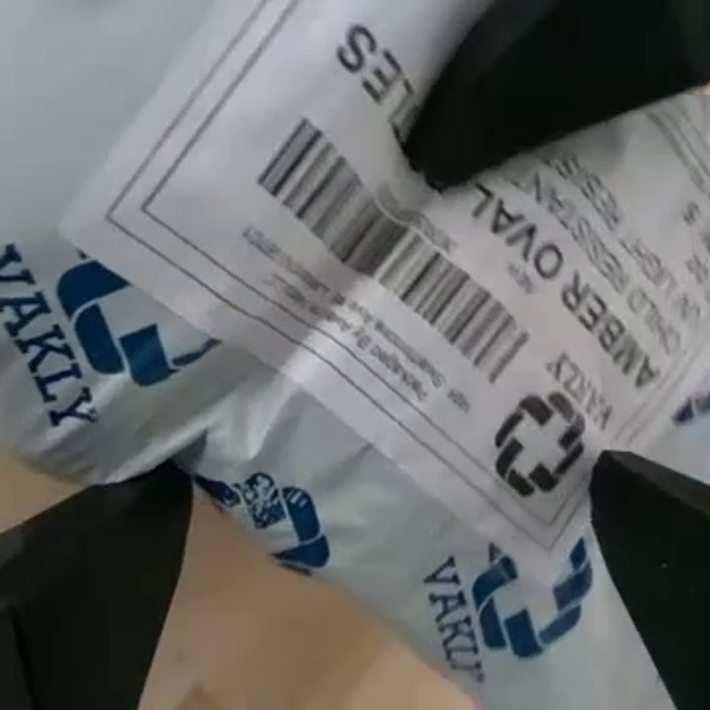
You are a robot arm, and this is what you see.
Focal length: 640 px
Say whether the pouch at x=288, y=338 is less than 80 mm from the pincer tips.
Yes
